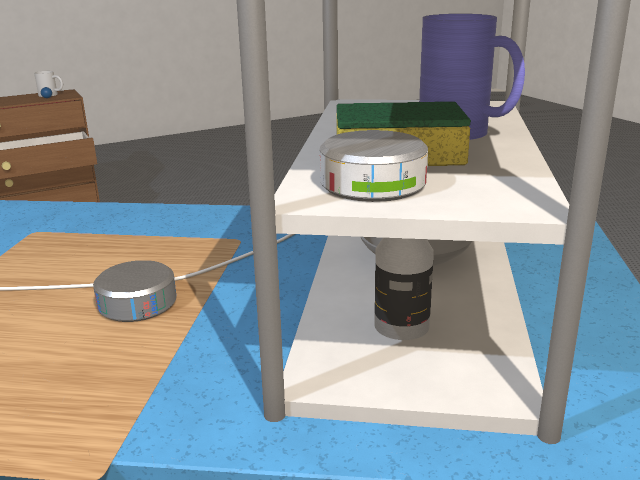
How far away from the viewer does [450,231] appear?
47.0cm

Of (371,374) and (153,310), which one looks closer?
(371,374)

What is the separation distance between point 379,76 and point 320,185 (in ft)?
13.542

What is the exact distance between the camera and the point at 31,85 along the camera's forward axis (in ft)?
11.574

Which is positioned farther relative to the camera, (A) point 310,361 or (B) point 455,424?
(A) point 310,361

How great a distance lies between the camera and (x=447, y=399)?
0.549m

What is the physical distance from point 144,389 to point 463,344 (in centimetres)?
29.4

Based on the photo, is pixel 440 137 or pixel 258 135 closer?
pixel 258 135

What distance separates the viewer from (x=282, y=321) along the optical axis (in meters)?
0.697

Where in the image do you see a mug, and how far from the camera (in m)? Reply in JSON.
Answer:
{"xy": [466, 66], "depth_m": 0.624}

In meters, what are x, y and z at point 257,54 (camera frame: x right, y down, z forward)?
(-0.040, -0.120, 0.431)

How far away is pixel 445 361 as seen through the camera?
0.599 metres

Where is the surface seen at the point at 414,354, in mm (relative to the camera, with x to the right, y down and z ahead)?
(86, 105, 610)

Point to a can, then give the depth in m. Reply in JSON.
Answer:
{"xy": [135, 291], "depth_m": 0.689}

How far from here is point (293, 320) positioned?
0.698m

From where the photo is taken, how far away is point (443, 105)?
612mm

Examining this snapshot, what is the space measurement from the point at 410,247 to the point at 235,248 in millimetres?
327

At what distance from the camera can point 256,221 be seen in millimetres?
479

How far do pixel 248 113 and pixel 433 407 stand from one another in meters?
0.277
